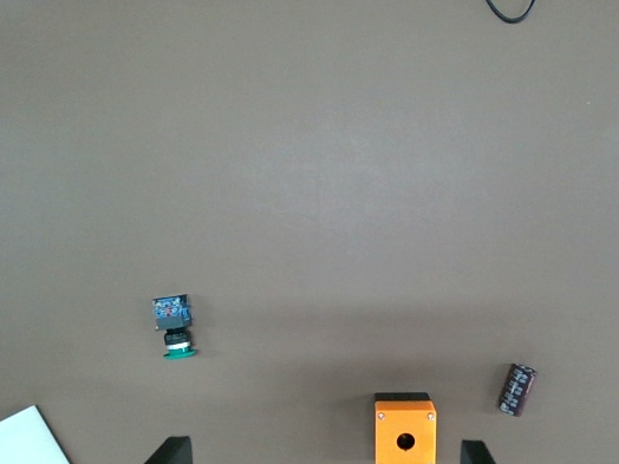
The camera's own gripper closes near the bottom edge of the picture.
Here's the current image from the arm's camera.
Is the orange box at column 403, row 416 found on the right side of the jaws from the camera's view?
yep
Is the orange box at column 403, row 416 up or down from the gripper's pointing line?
Down.
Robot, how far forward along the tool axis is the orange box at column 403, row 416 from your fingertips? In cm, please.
36.7 cm forward.
